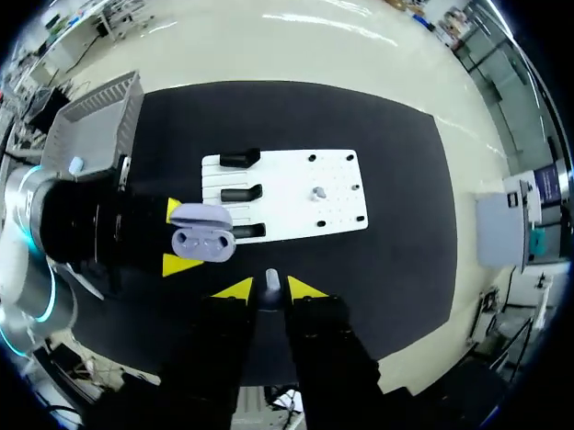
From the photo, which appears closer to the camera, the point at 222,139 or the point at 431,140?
the point at 222,139

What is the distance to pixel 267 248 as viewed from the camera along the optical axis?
1.049ft

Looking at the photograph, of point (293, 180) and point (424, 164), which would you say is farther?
point (424, 164)

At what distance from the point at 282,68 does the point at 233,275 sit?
1.468 ft

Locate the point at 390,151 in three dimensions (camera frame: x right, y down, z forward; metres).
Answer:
(0.241, -0.146, 0.389)

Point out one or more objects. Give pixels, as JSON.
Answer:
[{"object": "small pale earbud", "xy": [269, 280]}]

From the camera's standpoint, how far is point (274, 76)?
14.20 inches

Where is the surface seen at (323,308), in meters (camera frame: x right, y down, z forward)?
(0.017, 0.044, 0.083)

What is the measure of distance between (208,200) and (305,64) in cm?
37.3

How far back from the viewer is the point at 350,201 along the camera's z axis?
352mm

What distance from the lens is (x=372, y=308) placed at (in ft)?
1.121

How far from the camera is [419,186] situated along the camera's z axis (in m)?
0.393

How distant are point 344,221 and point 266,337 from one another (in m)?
0.257

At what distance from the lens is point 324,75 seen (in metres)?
0.375

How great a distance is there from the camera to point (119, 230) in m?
0.128

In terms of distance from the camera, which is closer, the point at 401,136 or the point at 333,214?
the point at 333,214

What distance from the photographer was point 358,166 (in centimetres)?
36.4

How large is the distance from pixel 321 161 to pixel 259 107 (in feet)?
0.545
